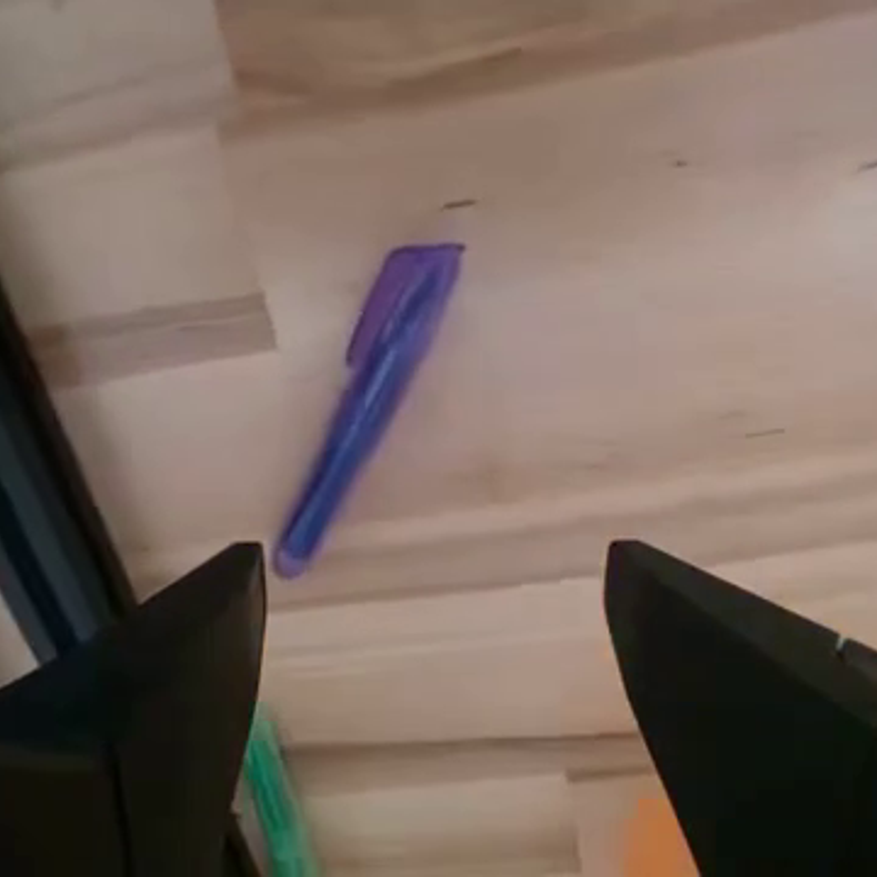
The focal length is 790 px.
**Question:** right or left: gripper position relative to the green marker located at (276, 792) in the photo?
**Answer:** Right

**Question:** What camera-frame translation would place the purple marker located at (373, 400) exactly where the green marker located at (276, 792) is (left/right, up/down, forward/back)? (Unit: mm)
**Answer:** Left: 27 millimeters / down: 108 millimeters / forward: 53 millimeters

